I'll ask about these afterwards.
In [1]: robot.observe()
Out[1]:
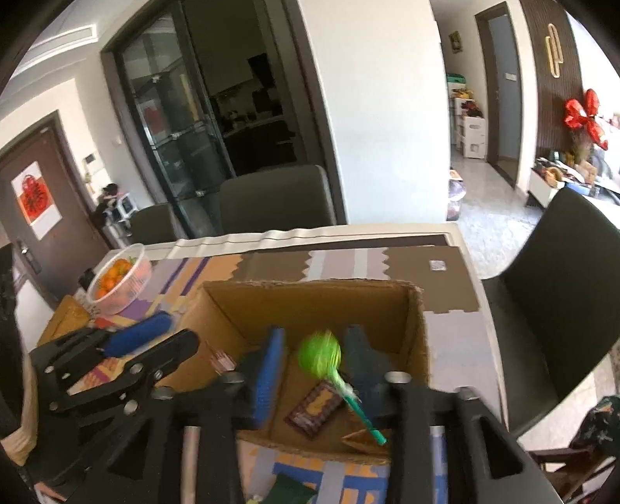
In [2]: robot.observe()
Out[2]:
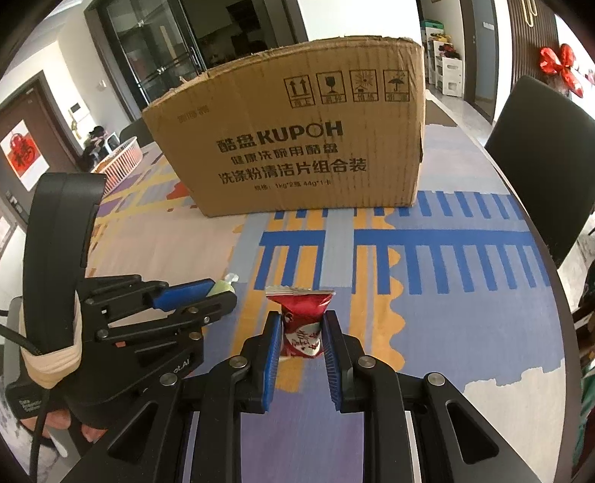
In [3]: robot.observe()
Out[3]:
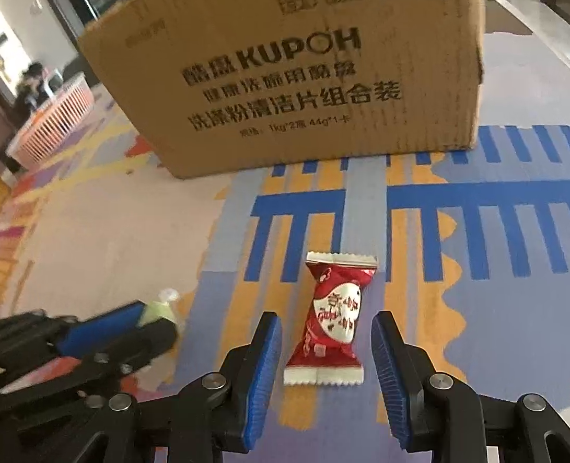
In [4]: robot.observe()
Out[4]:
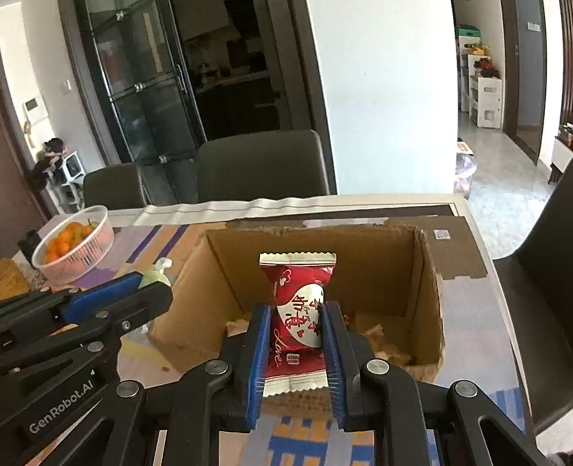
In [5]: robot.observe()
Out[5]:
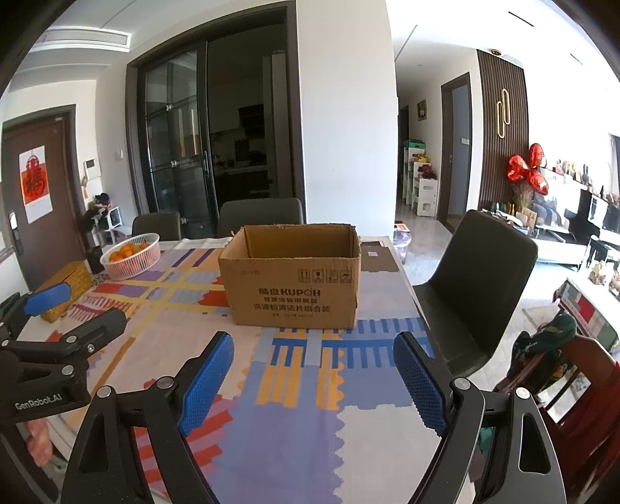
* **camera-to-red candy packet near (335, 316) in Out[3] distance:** 136 millimeters
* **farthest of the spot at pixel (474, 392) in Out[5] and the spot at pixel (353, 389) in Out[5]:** the spot at pixel (353, 389) in Out[5]
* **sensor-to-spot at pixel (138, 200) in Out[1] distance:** 1737 millimeters
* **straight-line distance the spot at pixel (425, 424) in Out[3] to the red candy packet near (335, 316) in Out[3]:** 75 millimeters
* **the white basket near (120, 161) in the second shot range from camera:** 484 millimeters
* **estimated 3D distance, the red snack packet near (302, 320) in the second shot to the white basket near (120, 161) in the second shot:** 675 millimeters
